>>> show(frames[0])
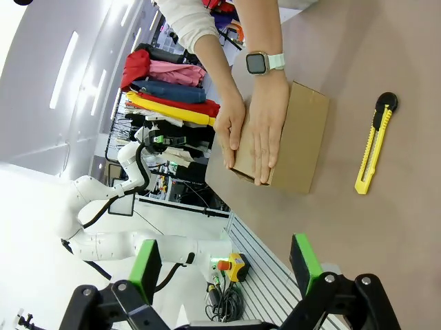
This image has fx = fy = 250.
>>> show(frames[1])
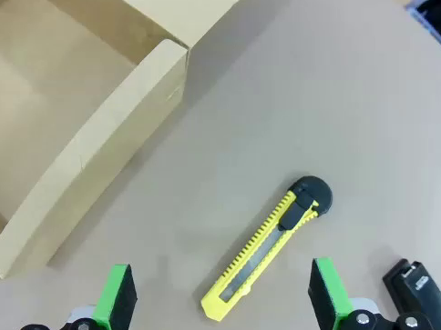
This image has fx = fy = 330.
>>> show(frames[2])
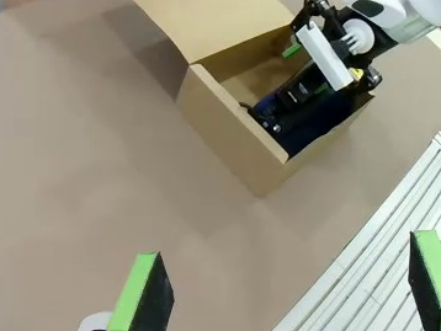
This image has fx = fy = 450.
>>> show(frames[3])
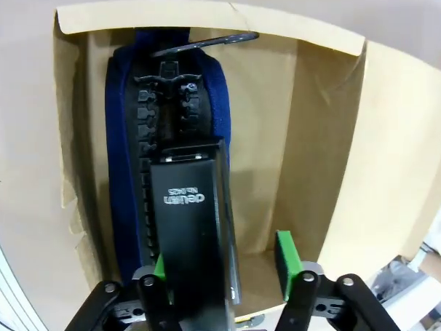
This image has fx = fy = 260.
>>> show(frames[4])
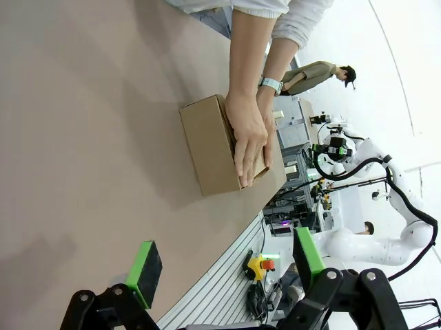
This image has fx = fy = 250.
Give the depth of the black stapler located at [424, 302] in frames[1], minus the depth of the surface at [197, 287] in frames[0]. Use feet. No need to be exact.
-3 ft
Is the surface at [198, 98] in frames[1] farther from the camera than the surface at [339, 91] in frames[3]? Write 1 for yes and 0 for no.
1
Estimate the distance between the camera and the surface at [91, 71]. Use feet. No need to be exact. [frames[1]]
Roughly 1 ft
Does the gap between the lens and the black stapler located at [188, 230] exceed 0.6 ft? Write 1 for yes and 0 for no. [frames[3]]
0
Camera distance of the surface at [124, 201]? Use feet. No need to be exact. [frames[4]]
Roughly 1 ft
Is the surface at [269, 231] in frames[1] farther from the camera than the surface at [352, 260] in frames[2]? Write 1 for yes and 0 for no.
0
